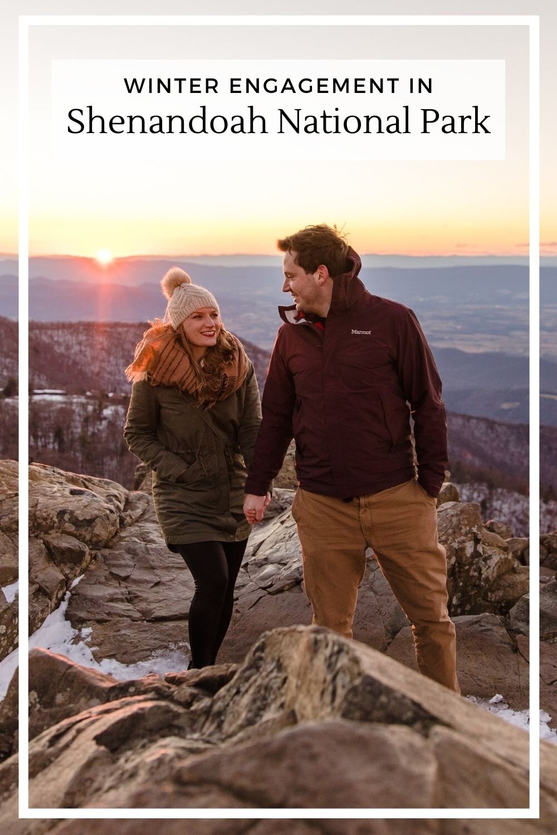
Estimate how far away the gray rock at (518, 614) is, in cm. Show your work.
Edges: (527, 593), (527, 636)
Actual size ~ 32.5 cm
Size in the image = 636 - 593 = 43 px
Focal length ~ 760 px
Depth = focal length * actual size / size in the image = 760 * 32.5 / 43 = 574.4 cm
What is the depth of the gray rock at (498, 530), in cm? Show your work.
Edges: (486, 521), (513, 536)
Actual size ~ 30.1 cm
Size in the image = sqrt((513 - 486)**2 + (536 - 521)**2) = 31 px
Depth = focal length * actual size / size in the image = 760 * 30.1 / 31 = 737.9 cm
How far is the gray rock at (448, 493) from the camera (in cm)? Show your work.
Edges: (451, 482), (437, 507)
Actual size ~ 26.6 cm
Size in the image = sqrt((451 - 437)**2 + (507 - 482)**2) = 29 px
Depth = focal length * actual size / size in the image = 760 * 26.6 / 29 = 697.1 cm
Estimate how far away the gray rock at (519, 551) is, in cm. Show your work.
Edges: (523, 537), (523, 565)
Actual size ~ 24.5 cm
Size in the image = 565 - 537 = 28 px
Depth = focal length * actual size / size in the image = 760 * 24.5 / 28 = 665.0 cm
